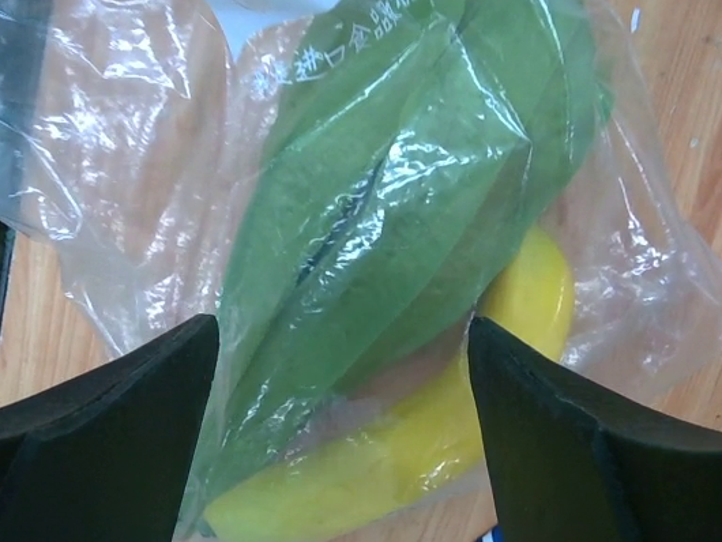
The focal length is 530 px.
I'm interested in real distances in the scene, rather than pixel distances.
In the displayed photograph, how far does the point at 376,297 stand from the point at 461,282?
0.094 ft

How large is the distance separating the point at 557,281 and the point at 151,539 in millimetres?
148

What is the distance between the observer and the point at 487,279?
17.4 cm

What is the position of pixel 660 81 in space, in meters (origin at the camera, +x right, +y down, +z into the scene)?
(0.117, -0.075, 0.204)

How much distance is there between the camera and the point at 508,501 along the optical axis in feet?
0.366

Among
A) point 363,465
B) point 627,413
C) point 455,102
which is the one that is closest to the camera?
point 627,413

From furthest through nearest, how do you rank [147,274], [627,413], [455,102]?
[147,274] > [455,102] > [627,413]

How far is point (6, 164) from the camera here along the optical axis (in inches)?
7.81

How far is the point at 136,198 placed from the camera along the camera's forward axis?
0.202 m

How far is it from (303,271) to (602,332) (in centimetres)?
13.8

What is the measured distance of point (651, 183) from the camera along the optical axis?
0.212m

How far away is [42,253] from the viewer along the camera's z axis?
8.05 inches

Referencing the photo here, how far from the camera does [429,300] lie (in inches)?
6.59

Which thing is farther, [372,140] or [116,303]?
[116,303]

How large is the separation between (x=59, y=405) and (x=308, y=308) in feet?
0.271

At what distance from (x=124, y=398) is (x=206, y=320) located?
50 mm

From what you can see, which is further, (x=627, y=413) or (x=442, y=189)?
(x=442, y=189)

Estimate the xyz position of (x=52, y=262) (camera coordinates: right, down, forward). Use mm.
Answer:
(-120, -3, 205)

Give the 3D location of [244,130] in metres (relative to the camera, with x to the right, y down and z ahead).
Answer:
(-0.044, -0.053, 0.200)

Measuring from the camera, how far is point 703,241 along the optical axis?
218 millimetres

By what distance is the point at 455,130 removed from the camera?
0.493 feet

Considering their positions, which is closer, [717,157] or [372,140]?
[372,140]

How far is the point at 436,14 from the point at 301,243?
7.6 cm
